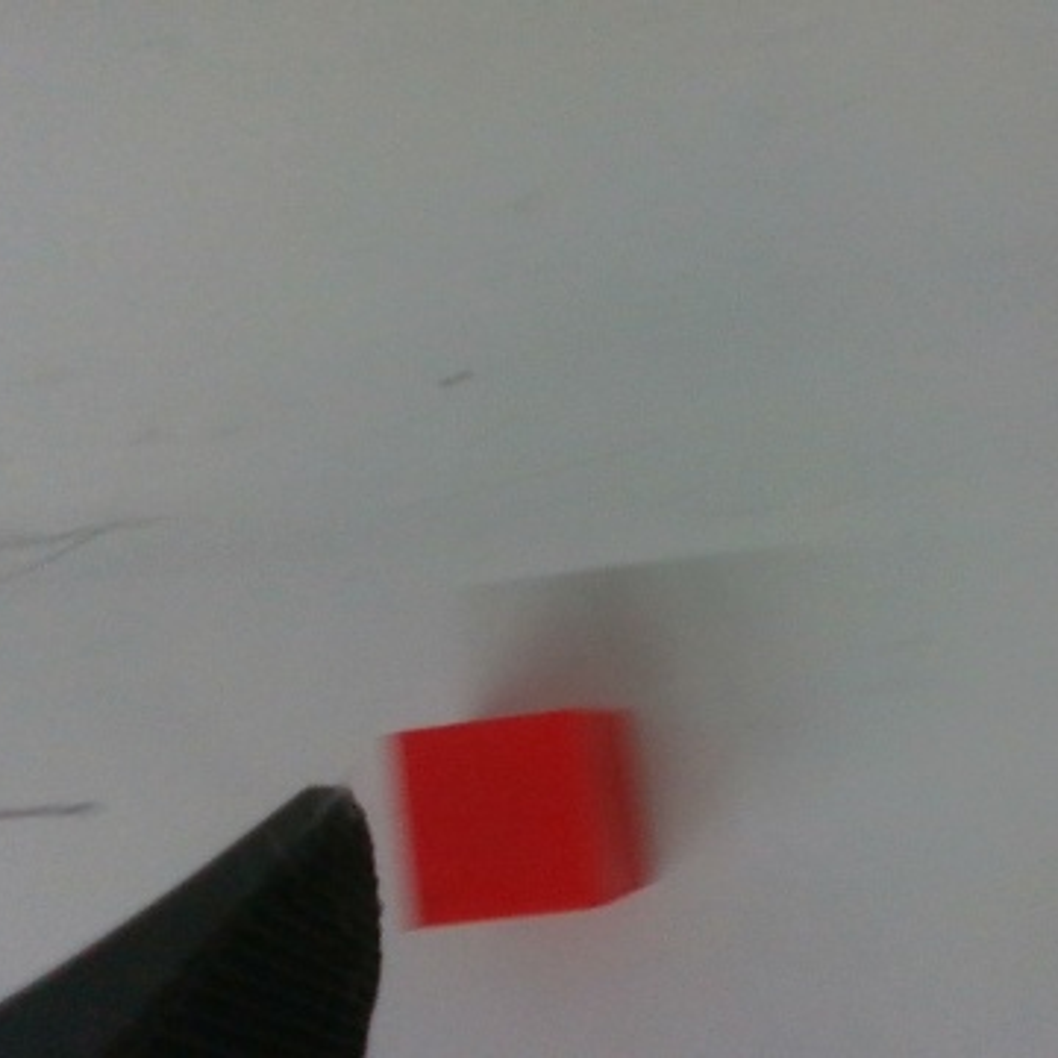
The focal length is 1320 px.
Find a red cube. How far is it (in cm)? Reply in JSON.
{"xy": [524, 847], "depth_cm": 32.5}
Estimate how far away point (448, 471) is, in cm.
40.3
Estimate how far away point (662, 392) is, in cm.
39.2
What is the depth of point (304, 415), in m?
0.415
